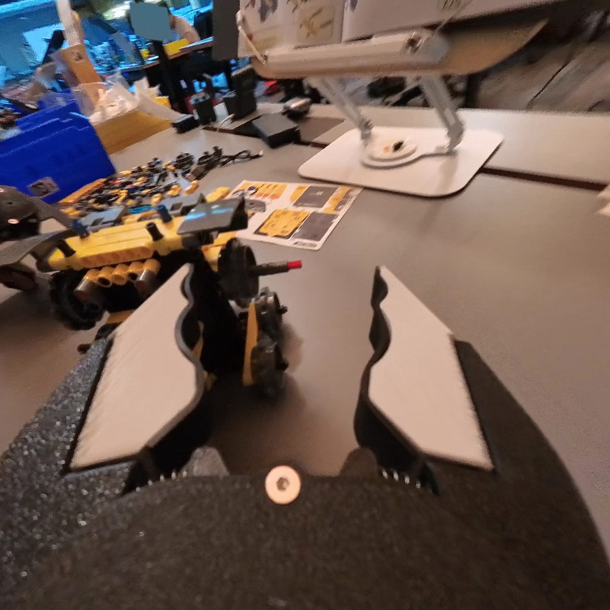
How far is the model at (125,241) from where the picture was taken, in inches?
Around 6 inches.

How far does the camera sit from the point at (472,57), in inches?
Around 8 inches.

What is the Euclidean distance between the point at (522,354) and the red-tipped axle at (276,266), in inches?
Around 6 inches.

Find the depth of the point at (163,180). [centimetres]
Around 53 centimetres.

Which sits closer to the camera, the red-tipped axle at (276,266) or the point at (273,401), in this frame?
The red-tipped axle at (276,266).

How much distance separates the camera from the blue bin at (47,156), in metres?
Around 0.53 metres.

